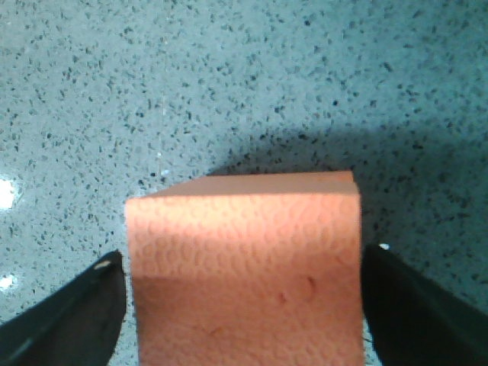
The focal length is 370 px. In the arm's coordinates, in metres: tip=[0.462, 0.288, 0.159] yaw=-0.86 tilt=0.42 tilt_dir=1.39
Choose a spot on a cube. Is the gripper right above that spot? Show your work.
Cube: pixel (245, 266)
Going straight down, the gripper lands at: (251, 277)
Error right in the picture: about 0.006 m
Error up in the picture: about 0.010 m
Picture right, in the arm's axes = (cos(yaw), sin(yaw)) = (cos(-0.86), sin(-0.86)) = (0.652, -0.758)
Picture up, in the arm's axes = (-sin(yaw), cos(yaw)) = (0.758, 0.652)
Move = error right * picture right + error up * picture up = 0.006 * (0.652, -0.758) + 0.010 * (0.758, 0.652) = (0.011, 0.002) m
Target = tip + move = (0.462, 0.288) + (0.011, 0.002) = (0.473, 0.290) m
Length of the move = sqrt(0.011^2 + 0.002^2) = 0.011 m
Lined up (within 0.02 m)? 0.011 < 0.02, so yes
